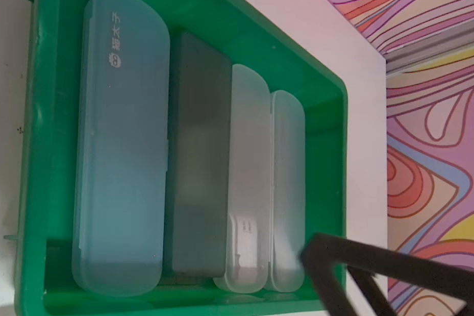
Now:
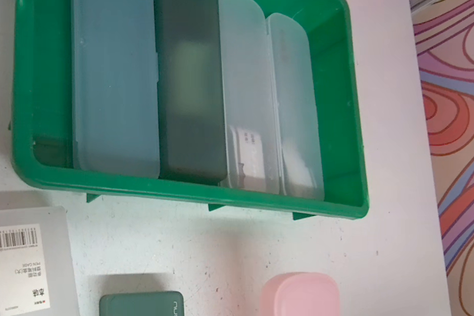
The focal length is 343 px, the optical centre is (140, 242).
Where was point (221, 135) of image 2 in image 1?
[222, 228]
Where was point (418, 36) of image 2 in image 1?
[389, 100]
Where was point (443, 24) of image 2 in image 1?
[411, 95]
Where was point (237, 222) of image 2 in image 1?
hidden
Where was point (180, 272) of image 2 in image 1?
out of view
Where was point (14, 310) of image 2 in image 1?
out of view
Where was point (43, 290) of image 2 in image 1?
out of view
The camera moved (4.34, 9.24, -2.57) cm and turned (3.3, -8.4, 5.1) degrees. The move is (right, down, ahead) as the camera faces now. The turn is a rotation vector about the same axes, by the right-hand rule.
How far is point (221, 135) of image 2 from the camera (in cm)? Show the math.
Match in image 1: (222, 228)
Lens distortion: small, but non-square pixels can throw off triangulation
Depth by eye ≈ 32.6 cm
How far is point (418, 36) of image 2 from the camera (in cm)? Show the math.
Match in image 1: (389, 100)
Lens distortion: small, but non-square pixels can throw off triangulation
Depth by eye ≈ 66.9 cm
